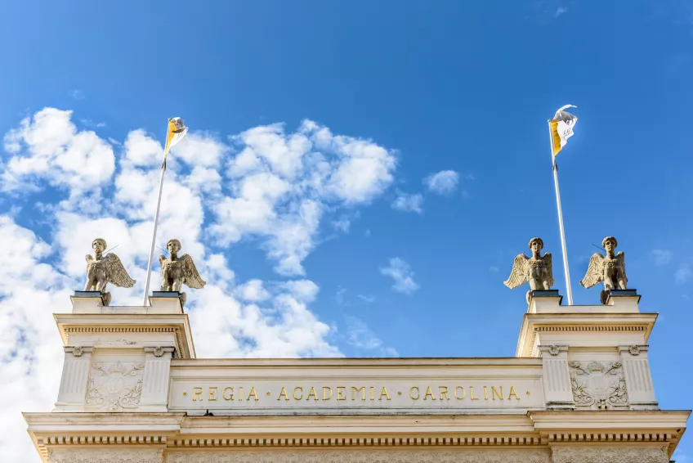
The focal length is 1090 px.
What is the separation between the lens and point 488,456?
2808cm

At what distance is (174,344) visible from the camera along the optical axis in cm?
3002

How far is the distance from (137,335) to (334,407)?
5.80 meters

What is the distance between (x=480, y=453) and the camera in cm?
2811

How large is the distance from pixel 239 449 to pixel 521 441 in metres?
7.33

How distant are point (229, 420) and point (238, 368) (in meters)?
1.83

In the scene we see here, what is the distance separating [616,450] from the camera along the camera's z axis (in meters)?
27.8

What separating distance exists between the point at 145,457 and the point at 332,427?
15.9 ft

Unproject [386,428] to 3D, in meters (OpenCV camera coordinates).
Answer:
(1.03, 5.10, 28.27)

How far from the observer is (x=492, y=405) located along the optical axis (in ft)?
95.2

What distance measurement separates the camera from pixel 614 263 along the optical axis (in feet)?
102

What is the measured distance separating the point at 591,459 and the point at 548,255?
6.36m

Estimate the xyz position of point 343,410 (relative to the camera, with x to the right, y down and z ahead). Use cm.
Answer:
(-8, 476, 2903)

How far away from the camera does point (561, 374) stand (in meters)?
29.3

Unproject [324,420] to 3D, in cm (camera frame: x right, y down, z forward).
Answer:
(-56, 490, 2831)

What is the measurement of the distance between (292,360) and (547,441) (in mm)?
7115

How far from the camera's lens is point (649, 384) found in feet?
94.9

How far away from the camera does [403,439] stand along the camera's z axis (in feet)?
92.5
